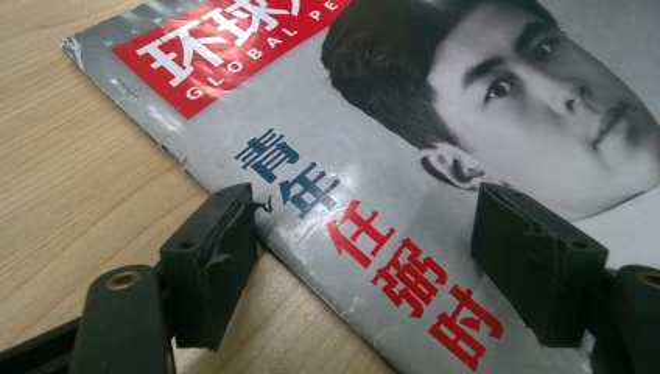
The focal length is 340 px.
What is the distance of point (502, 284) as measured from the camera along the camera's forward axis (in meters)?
0.081

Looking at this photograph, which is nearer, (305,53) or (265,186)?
(265,186)

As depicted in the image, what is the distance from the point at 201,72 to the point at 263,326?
0.098m

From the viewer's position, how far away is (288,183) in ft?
0.322

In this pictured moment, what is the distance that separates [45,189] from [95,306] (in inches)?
3.16

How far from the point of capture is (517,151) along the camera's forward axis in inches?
4.57

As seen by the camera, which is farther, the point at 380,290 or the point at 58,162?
the point at 58,162

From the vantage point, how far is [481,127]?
0.121 meters

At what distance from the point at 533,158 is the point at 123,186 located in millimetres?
139

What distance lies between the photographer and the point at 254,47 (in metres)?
0.141

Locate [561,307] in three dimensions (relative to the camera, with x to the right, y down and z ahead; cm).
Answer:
(4.5, 2.4, 6.6)

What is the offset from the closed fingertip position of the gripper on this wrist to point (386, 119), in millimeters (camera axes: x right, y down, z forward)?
(10, -31, 4)

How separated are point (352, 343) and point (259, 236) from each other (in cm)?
4.0

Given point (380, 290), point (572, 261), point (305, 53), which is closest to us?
point (572, 261)

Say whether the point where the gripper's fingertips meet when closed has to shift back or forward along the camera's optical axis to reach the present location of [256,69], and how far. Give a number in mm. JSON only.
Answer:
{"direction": "forward", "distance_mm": 22}

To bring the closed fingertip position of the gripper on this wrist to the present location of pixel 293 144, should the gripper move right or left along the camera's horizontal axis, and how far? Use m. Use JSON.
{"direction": "left", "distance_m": 0.021}

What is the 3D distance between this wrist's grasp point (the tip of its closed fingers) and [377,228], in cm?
2.0

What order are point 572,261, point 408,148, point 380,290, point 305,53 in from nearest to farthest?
point 572,261
point 380,290
point 408,148
point 305,53

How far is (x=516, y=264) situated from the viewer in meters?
0.076

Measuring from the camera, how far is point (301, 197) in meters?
0.096

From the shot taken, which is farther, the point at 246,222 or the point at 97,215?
the point at 97,215

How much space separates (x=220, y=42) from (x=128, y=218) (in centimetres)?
8.1

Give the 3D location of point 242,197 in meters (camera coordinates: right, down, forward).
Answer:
(-0.022, 0.002, 0.085)

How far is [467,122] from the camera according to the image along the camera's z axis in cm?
12.2

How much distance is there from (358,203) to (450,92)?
0.065 metres

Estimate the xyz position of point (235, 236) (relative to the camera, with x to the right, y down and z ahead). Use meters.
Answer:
(-0.021, 0.011, 0.076)

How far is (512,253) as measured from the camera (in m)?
0.077
